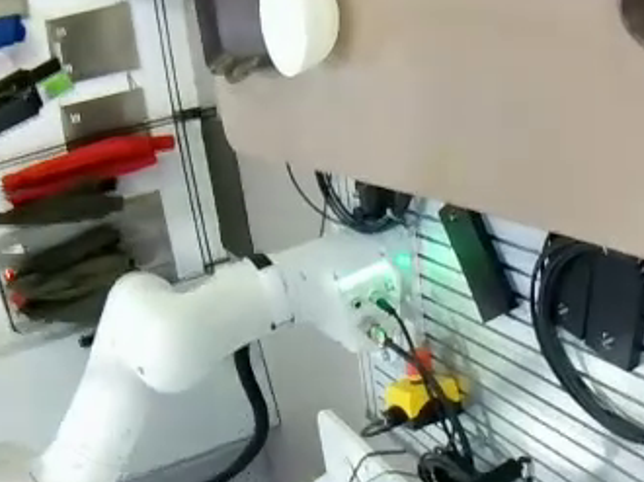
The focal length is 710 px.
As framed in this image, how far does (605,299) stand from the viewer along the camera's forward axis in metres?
0.619

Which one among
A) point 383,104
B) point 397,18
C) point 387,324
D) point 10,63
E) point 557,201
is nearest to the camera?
point 557,201

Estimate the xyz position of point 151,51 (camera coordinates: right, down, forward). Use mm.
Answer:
(-1154, -1292, 4584)

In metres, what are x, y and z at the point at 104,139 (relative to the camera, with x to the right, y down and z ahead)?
(-1.448, -0.697, 4.544)

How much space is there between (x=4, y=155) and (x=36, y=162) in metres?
0.218

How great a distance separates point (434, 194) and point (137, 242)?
4326mm

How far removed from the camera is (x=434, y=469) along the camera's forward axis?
3.076ft

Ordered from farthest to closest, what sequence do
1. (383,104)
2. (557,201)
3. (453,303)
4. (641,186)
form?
(453,303)
(383,104)
(557,201)
(641,186)

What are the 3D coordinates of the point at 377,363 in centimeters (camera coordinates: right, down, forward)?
(8.1, 18.0, 102.3)

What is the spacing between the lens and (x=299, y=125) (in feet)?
2.738

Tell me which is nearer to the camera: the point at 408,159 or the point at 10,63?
the point at 408,159

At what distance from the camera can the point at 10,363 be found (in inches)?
174.84

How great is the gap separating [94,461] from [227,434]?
3.954 meters

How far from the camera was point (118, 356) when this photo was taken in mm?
844

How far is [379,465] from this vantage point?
3.567ft

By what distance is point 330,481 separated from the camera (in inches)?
48.75

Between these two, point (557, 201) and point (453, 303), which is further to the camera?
point (453, 303)

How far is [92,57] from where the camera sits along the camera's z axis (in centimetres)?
442.8

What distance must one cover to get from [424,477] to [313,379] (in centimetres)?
269.7

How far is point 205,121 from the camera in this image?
4785 millimetres

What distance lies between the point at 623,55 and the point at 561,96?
64 millimetres

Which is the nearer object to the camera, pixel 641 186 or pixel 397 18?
pixel 641 186

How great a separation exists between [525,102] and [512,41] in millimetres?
43
